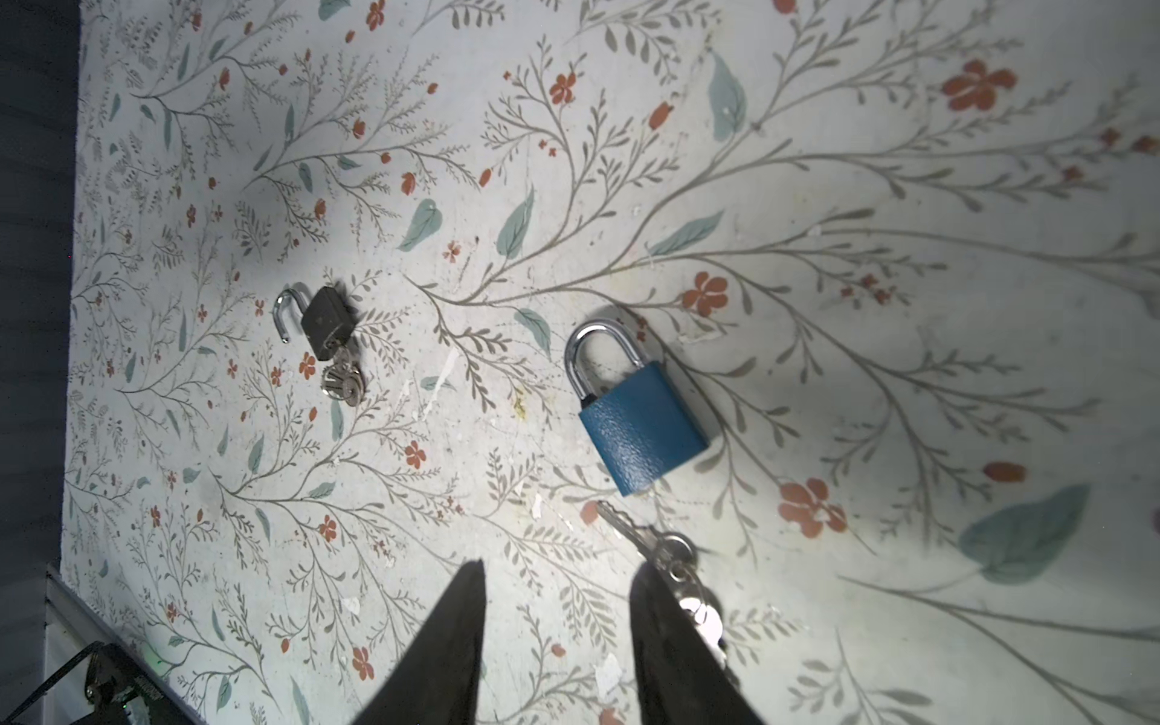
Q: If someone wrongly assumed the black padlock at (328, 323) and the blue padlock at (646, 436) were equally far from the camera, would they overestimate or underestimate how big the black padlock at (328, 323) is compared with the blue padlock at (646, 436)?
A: underestimate
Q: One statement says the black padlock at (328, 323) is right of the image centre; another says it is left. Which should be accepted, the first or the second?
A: the second
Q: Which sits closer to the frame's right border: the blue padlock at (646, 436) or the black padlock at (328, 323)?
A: the blue padlock
